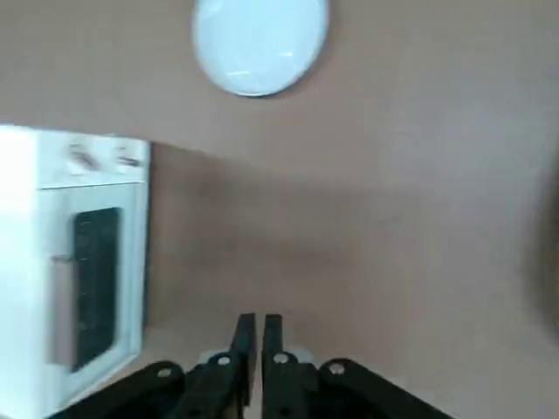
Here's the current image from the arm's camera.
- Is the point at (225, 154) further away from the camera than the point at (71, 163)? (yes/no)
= yes
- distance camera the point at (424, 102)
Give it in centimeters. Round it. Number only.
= 41
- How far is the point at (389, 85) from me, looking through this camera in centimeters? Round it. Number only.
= 42
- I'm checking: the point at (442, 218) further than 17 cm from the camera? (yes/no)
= yes
